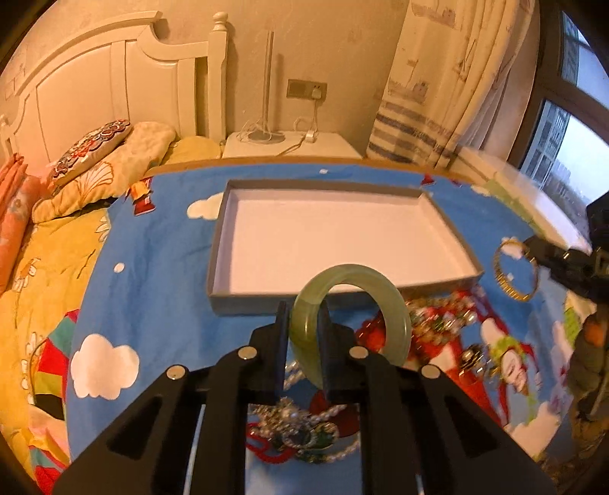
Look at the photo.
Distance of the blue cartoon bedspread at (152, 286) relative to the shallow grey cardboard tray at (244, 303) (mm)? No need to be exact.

101

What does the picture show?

A black gripper holds a pale green ring over a blue cartoon-patterned cloth with a shallow white-bottomed tray and a pile of jewellery, in a bedroom with a bed and a window.

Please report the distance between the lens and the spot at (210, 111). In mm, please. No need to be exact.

793

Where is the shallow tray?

It is on the blue patterned cloth, behind the pile of beads and jewellery.

